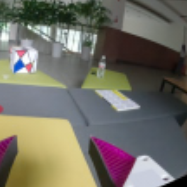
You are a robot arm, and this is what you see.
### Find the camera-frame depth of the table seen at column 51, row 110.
80.6 centimeters

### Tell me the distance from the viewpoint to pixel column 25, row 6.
310.6 centimeters

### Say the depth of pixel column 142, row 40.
569.0 centimeters

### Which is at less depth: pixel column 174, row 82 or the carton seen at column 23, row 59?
The carton seen at column 23, row 59

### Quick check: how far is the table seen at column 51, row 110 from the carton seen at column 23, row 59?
61.7 centimeters

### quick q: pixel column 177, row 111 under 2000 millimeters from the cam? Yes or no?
Yes

